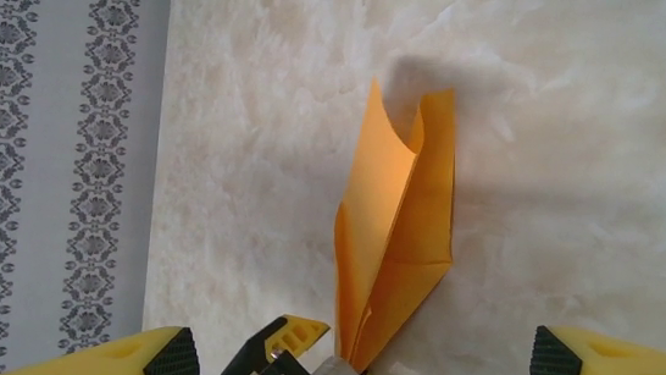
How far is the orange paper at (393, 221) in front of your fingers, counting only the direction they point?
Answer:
Still 13 cm.
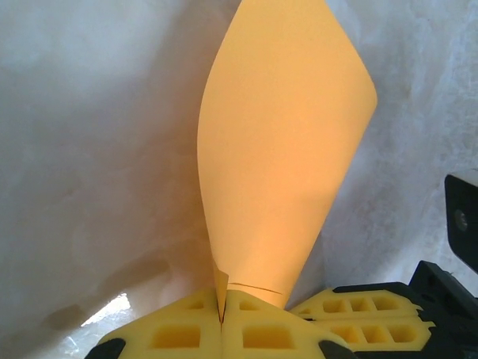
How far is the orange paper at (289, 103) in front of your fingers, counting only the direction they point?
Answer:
Still 6 cm.
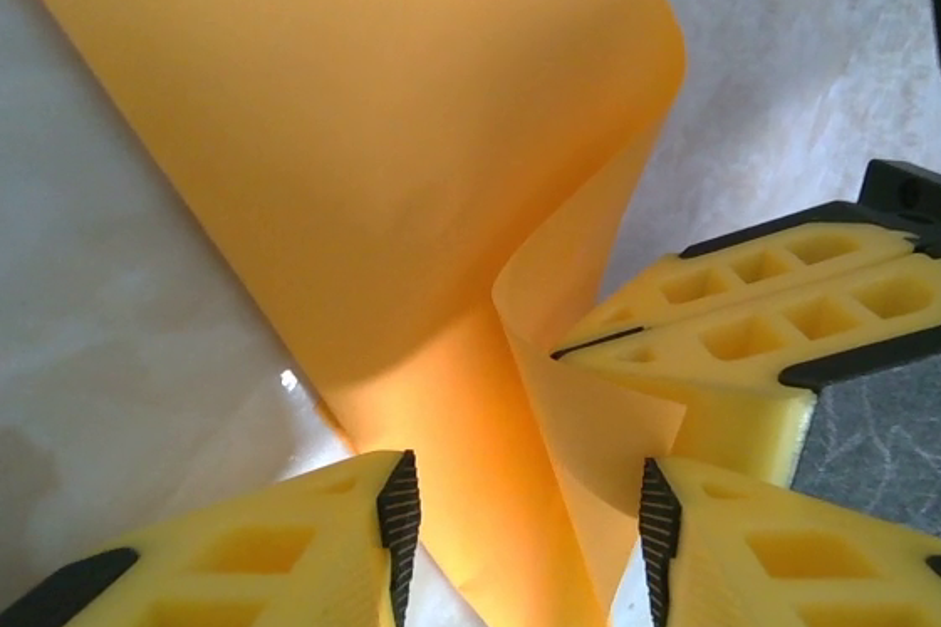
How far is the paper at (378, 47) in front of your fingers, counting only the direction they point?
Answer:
Still 3 cm.
